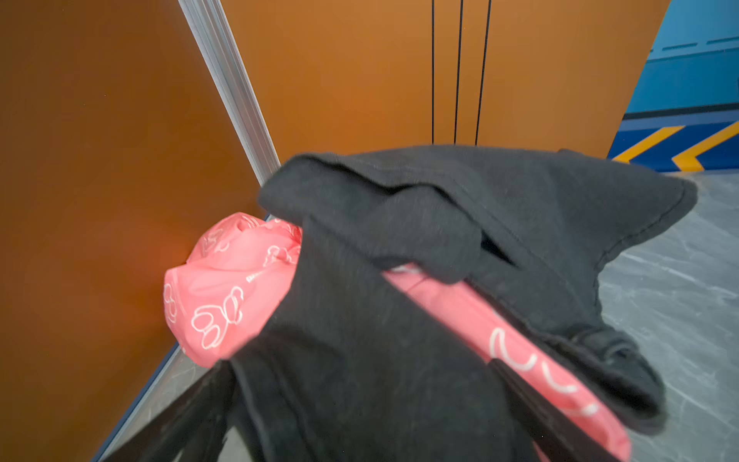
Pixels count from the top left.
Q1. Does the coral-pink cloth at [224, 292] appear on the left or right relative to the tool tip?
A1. left

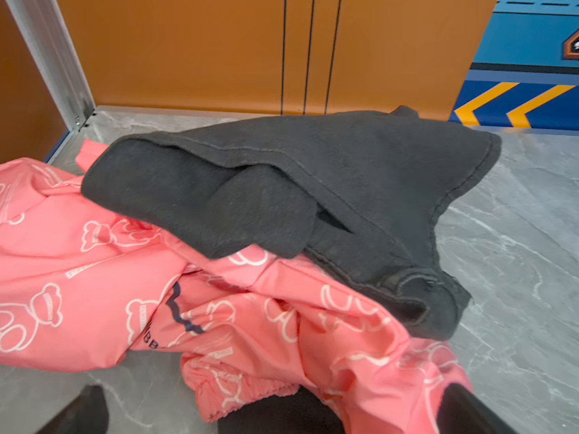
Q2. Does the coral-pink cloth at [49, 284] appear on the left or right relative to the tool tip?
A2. left

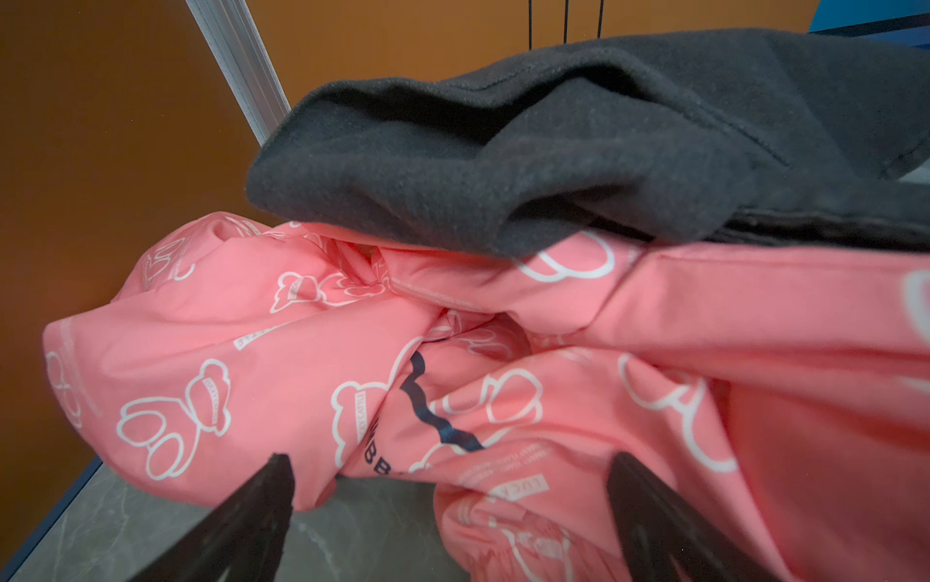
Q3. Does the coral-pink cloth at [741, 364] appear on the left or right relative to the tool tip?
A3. right

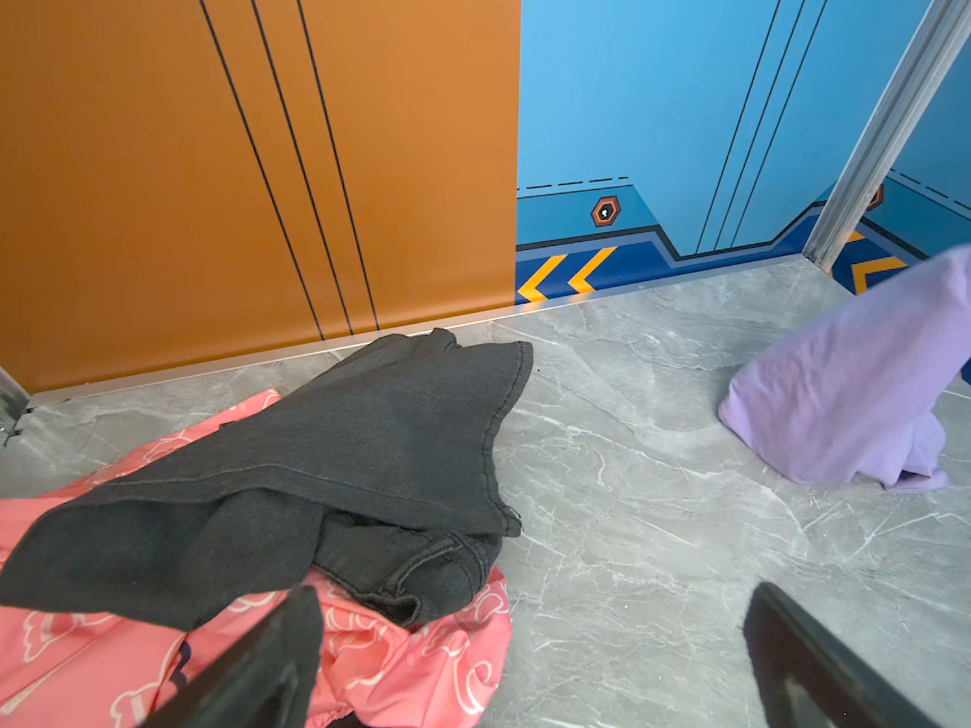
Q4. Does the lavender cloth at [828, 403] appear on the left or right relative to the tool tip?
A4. right

